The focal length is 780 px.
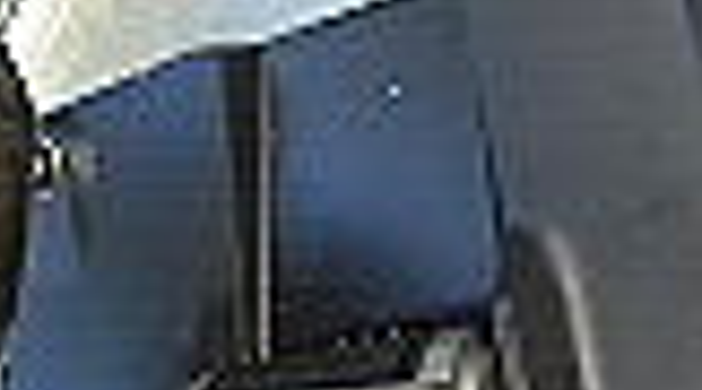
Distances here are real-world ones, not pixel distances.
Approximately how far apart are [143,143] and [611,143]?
0.355 m

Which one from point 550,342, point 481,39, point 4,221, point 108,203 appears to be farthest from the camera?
point 108,203

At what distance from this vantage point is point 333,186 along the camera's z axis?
55.6cm

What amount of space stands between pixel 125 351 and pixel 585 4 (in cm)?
40.3

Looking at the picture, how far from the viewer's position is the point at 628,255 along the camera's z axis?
1.336 ft

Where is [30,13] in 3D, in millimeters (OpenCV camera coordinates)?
(-412, -237, 1064)

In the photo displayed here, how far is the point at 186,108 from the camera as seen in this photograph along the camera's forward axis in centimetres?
59.8

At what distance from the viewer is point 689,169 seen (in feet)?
1.319

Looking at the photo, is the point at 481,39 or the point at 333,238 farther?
the point at 333,238

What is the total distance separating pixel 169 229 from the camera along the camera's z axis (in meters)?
0.590

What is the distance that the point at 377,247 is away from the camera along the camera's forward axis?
0.529 meters

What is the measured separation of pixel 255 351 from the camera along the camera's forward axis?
0.557m

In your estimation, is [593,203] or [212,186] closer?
[593,203]

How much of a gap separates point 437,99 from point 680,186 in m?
0.173

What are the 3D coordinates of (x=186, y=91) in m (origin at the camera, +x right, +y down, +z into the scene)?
(-0.121, -0.078, 0.600)

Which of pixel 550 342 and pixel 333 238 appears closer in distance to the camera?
pixel 550 342

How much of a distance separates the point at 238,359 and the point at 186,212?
0.378 feet

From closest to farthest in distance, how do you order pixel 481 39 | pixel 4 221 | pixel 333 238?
pixel 4 221, pixel 481 39, pixel 333 238

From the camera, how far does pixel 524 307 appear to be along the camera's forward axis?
41.1 centimetres

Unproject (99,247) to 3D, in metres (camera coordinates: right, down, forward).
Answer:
(-0.189, 0.040, 0.619)

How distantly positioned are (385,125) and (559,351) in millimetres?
205

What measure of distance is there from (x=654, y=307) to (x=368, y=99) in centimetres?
24.7

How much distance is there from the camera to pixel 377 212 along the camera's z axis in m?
0.533
